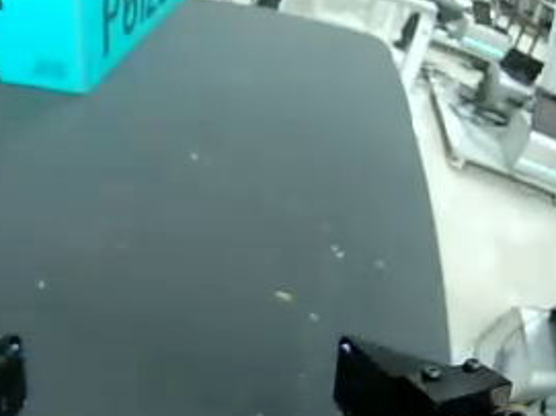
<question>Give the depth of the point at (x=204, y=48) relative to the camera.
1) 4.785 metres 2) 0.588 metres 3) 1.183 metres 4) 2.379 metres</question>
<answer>2) 0.588 metres</answer>
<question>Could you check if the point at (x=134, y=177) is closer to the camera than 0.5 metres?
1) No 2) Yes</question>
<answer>2) Yes</answer>
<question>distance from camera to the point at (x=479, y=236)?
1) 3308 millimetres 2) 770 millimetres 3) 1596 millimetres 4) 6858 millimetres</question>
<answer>3) 1596 millimetres</answer>
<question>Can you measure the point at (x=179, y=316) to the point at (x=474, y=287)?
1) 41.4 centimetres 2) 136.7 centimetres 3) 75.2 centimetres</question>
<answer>2) 136.7 centimetres</answer>
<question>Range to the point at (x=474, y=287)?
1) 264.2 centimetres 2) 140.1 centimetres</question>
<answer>2) 140.1 centimetres</answer>
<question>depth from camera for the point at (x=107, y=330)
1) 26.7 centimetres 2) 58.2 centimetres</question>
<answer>1) 26.7 centimetres</answer>
